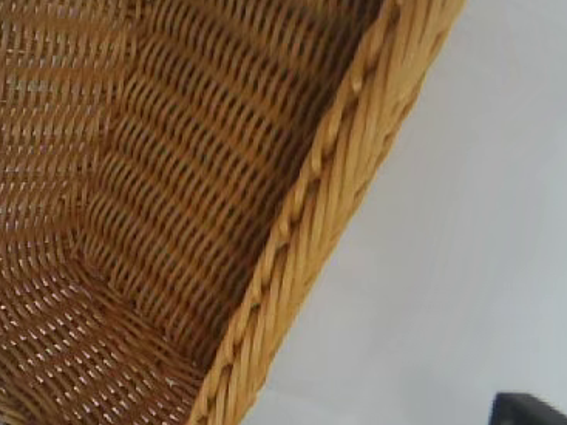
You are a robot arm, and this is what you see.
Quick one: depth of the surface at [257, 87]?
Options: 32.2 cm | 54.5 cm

32.2 cm

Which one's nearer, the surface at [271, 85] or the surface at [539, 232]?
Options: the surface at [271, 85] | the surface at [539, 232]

the surface at [539, 232]

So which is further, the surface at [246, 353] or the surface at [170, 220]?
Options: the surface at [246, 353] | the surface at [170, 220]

the surface at [170, 220]

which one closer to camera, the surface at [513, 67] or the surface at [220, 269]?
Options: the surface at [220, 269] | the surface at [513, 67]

the surface at [513, 67]

